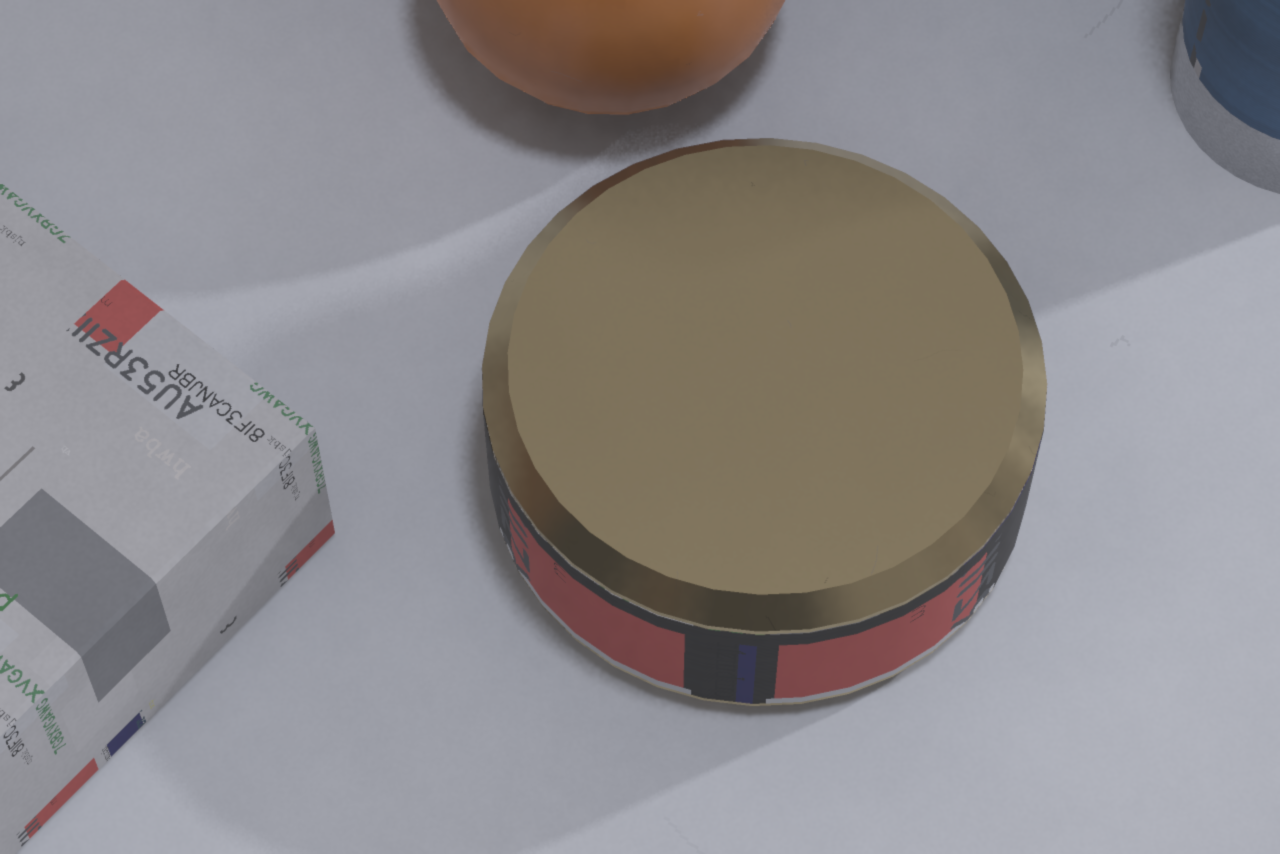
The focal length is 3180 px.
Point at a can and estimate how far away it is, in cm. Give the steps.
Pixel: (762, 419)
Opposite edges: (764, 138), (764, 705)
Apparent size = 705 - 138 = 567 px
Actual size ≈ 8.8 cm
Depth = focal length · actual size / apparent size = 3180 · 8.8 / 567 = 49.4 cm
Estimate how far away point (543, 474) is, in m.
0.466
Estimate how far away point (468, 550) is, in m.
0.499
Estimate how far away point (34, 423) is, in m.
0.469
